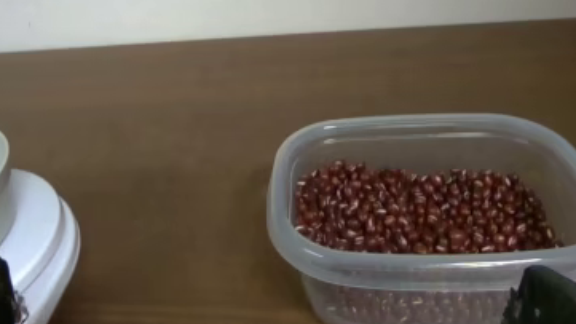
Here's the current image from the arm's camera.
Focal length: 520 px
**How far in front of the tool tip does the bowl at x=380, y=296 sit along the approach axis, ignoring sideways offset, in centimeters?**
11.0 centimeters

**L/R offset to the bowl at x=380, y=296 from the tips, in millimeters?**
52 millimeters to the right

